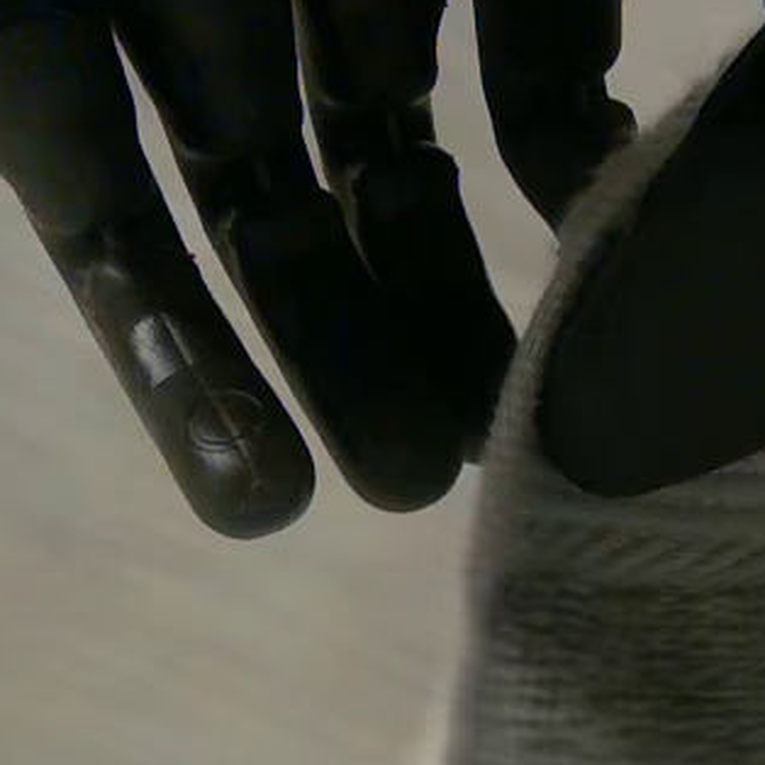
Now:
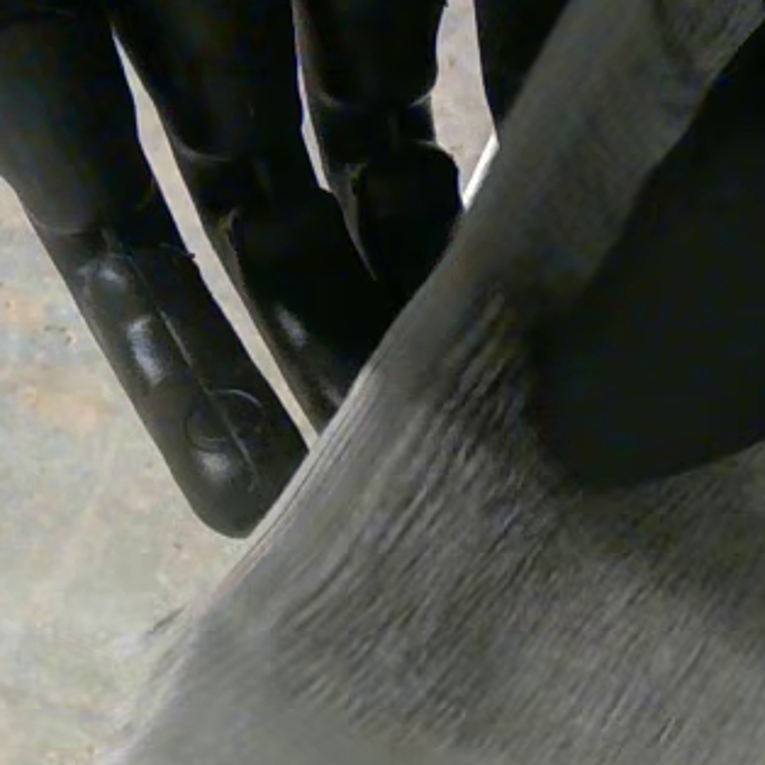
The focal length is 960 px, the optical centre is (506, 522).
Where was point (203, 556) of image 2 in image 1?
out of view
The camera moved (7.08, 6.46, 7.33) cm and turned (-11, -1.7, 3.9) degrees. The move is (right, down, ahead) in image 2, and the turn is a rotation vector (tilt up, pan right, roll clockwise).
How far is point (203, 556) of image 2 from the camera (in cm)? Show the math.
Same point in image 1: out of view, so can't triangulate
Depth ≈ 55.9 cm
